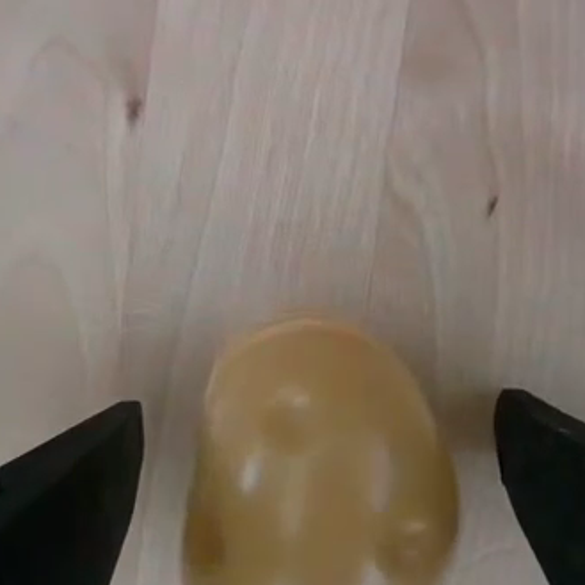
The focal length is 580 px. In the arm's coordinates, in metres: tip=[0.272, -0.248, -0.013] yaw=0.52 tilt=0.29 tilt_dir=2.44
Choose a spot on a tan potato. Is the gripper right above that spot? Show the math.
Tan potato: at (320, 472)
Going straight down, the gripper lands at: (305, 426)
Error right in the picture: about 0.002 m
Error up in the picture: about -0.004 m
Picture right, in the arm's axes = (cos(yaw), sin(yaw)) = (cos(0.52), sin(0.52)) = (0.868, 0.497)
Picture up, in the arm's axes = (-sin(yaw), cos(yaw)) = (-0.497, 0.868)
Move = error right * picture right + error up * picture up = 0.002 * (0.868, 0.497) + (-0.004) * (-0.497, 0.868) = (0.004, -0.002) m
Target = tip + move = (0.272, -0.248) + (0.004, -0.002) = (0.276, -0.250) m
Distance to move = sqrt(0.004^2 + (-0.002)^2) = 0.004 m
Lined up (within 0.02 m)? 0.004 < 0.02, so yes
